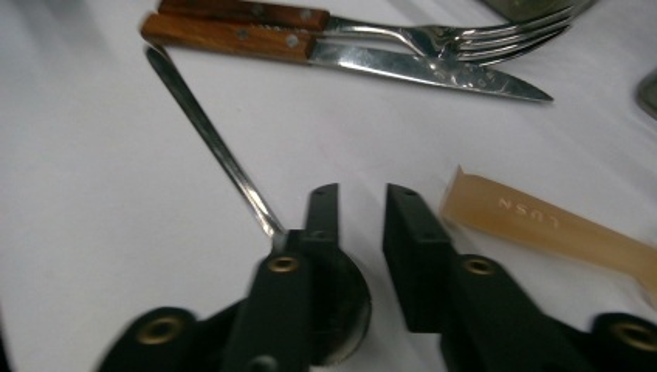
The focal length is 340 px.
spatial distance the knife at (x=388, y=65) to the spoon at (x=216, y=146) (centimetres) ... 8.8
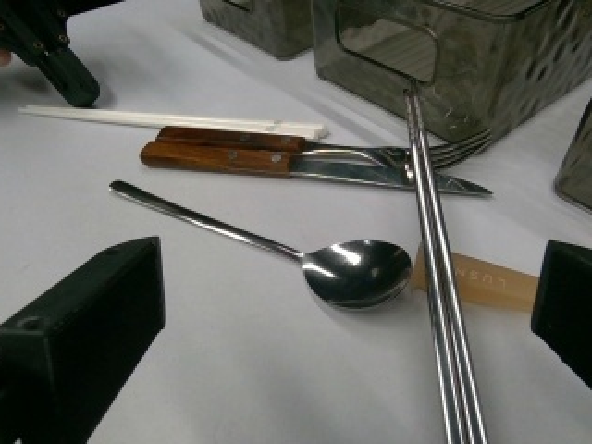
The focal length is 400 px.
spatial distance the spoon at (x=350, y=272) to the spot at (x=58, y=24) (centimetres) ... 29.6
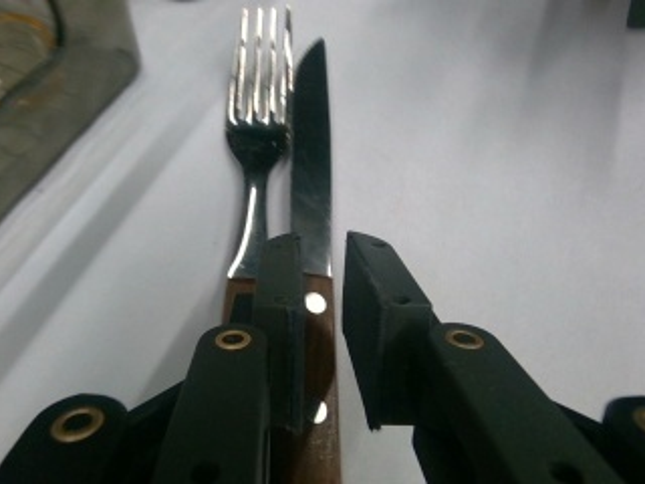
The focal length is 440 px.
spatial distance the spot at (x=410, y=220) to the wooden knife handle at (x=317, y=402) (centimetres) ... 7.8
